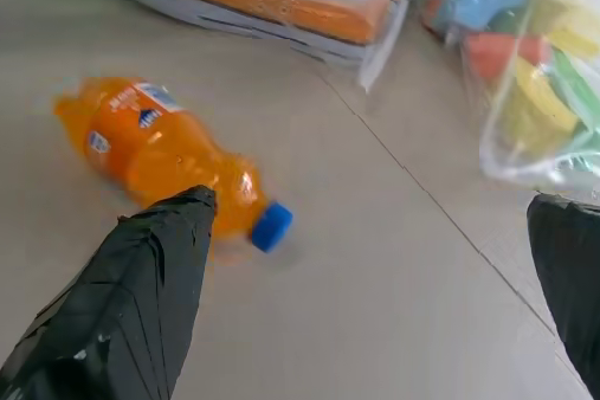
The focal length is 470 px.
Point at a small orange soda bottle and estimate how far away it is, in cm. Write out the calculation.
Position in the image: (123, 123)
Endpoints: (82, 87), (271, 248)
Size in the image = √((271 − 82)² + (248 − 87)²) = 248 px
Real size ≈ 15.0 cm
Depth = focal length × real size / size in the image = 470 × 15.0 / 248 = 28.4 cm
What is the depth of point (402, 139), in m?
0.42
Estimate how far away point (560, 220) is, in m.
0.09
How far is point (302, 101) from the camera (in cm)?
41.4
